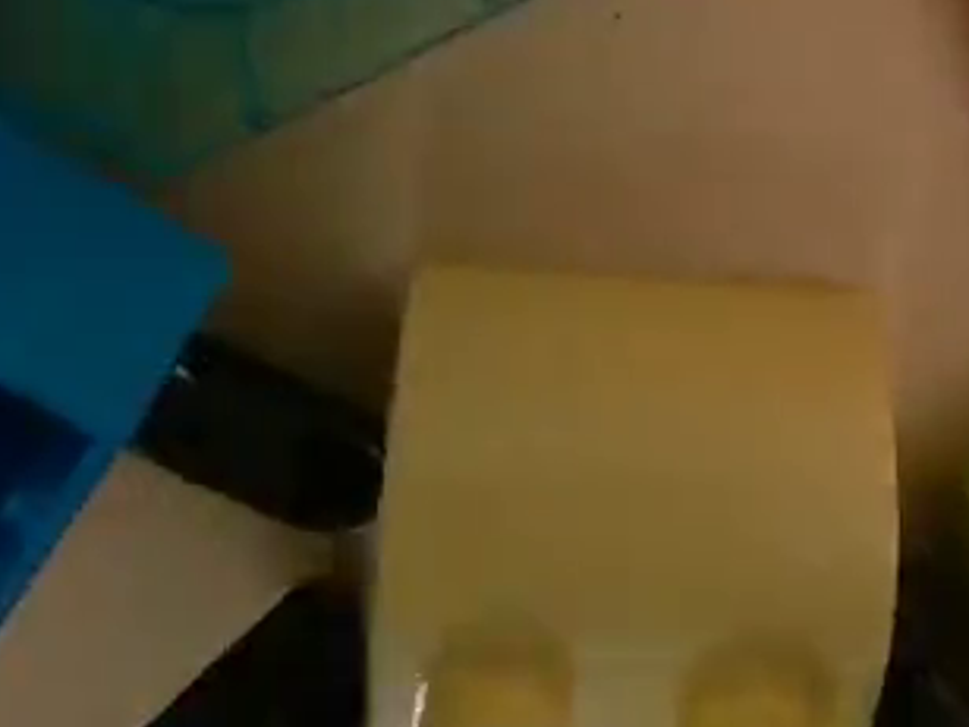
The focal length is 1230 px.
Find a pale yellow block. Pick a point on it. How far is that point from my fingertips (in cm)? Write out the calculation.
Where the fingertips would meet: at (612, 640), depth ≈ 9.5 cm
Pale yellow block: at (637, 536), depth ≈ 7.0 cm
Forward = object depth - fingertip depth = 7.0 - 9.5 = -2.5 cm
Right of the fingertips ≈ 0.1 cm
Down from the fingertips ≈ -1.5 cm
Total distance = √(forward² + right² + down²) = √((-2.5)² + 0.1² + (-1.5)²) = 2.9 cm
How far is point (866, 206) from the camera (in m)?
0.09
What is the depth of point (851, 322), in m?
0.08
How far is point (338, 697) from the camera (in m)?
0.09
